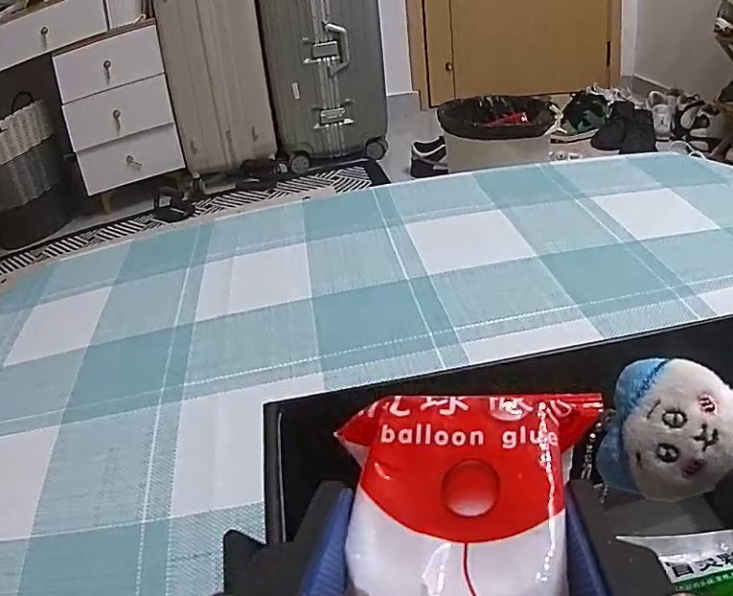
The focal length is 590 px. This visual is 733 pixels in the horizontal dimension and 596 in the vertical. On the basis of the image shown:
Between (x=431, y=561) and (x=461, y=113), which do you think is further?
(x=461, y=113)

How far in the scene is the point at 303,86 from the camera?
1.688 meters

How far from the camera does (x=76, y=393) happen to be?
0.311 m

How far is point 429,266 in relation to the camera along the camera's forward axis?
14.69 inches

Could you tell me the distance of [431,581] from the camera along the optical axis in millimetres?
98

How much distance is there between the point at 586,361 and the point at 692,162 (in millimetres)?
419

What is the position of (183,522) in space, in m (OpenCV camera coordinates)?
(-0.079, 0.091, 0.226)

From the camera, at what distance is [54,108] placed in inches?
67.76

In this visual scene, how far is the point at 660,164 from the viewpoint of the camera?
0.485 metres

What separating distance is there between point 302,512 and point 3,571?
0.558 feet

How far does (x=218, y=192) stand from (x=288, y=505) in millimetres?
1753

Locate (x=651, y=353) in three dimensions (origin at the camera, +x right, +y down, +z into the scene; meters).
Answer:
(0.092, 0.017, 0.176)

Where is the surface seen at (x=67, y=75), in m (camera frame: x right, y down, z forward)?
(-0.932, -0.683, 1.545)

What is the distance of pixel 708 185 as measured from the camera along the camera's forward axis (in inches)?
17.29

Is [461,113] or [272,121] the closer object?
[461,113]

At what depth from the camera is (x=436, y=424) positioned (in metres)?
0.120

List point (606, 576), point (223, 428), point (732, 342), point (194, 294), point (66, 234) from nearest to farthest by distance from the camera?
point (606, 576) → point (732, 342) → point (223, 428) → point (194, 294) → point (66, 234)

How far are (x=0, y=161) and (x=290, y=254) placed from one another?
1.678 metres

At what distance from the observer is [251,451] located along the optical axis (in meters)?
0.256

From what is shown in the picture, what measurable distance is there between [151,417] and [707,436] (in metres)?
0.254

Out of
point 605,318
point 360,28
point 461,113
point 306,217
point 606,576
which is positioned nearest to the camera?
point 606,576

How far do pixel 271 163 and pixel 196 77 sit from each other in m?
0.369

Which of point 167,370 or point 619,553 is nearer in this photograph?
point 619,553
